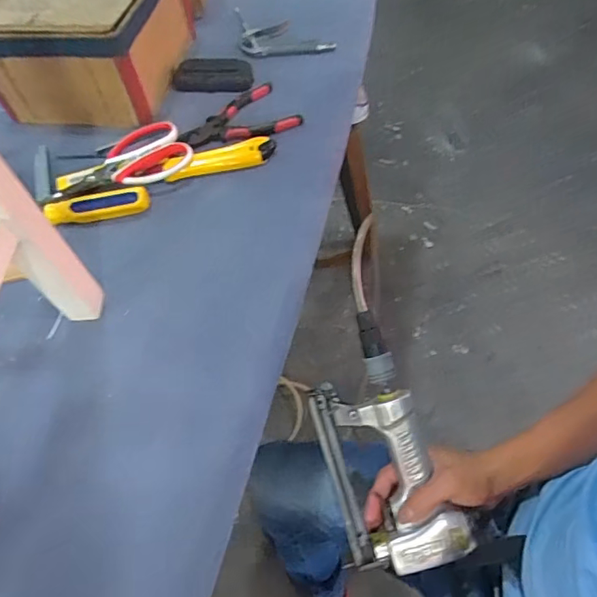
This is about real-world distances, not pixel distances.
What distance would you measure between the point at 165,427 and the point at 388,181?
134.3 cm

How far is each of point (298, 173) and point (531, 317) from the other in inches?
37.72

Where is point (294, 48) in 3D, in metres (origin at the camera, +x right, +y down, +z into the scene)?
(-0.006, -0.377, 0.750)

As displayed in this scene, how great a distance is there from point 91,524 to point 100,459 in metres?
0.050

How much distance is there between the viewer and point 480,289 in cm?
138.6

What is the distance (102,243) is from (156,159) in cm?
12.6

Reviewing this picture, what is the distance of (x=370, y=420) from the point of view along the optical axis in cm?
49.4

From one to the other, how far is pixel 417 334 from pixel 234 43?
85.7 cm

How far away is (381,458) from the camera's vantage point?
0.624m

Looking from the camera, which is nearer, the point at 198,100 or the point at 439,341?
the point at 198,100

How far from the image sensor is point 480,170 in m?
1.672

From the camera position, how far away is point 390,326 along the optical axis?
1331 millimetres

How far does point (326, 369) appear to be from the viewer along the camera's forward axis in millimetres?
1294

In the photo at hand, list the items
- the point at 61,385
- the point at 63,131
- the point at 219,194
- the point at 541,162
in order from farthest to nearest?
the point at 541,162 → the point at 63,131 → the point at 219,194 → the point at 61,385

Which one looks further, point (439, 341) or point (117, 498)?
point (439, 341)

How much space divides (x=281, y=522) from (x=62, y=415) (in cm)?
34.5

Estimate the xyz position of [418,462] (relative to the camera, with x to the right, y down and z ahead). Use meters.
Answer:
(0.118, 0.162, 0.493)

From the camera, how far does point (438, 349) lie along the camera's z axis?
1293 millimetres

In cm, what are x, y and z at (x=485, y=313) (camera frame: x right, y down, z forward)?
(49.9, 3.9, 132.8)

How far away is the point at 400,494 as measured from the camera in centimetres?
49.6

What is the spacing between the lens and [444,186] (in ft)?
5.288

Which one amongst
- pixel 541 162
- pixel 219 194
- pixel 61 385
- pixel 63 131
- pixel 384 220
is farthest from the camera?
pixel 541 162

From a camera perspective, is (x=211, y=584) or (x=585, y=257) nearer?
(x=211, y=584)
